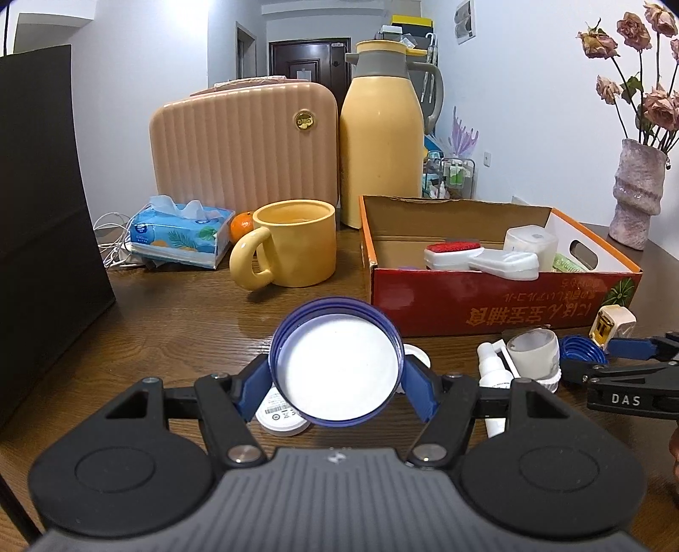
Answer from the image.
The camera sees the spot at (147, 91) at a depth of two hundred four centimetres.
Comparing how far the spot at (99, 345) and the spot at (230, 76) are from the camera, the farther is the spot at (230, 76).
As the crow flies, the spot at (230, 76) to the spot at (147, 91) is eighty-eight centimetres.
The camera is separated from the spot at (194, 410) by nine centimetres.
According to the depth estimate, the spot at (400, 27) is two hundred twenty-one centimetres from the camera.
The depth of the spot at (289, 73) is three hundred eighty-four centimetres.
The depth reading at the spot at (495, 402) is nine centimetres.
